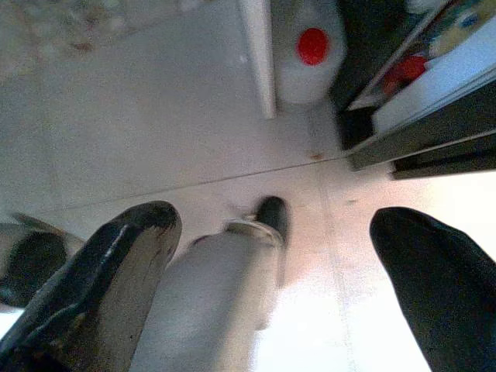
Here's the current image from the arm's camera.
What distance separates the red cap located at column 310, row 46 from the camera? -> 16 inches
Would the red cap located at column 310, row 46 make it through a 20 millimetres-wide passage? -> no
